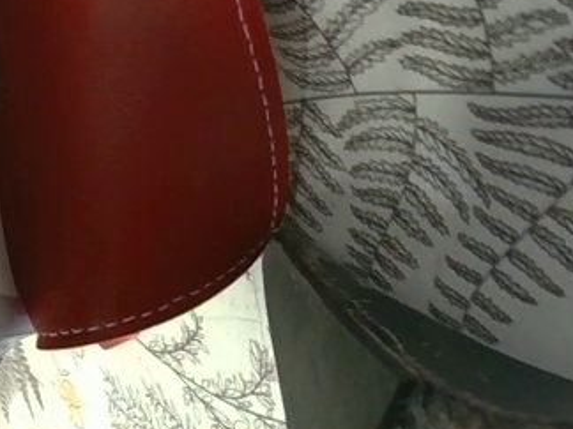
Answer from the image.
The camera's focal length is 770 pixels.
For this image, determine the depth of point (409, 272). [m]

0.133

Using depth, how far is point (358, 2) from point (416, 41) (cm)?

1.2

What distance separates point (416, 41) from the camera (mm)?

116

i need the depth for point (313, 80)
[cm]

13.3

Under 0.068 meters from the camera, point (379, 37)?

nope

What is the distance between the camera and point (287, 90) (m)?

0.139

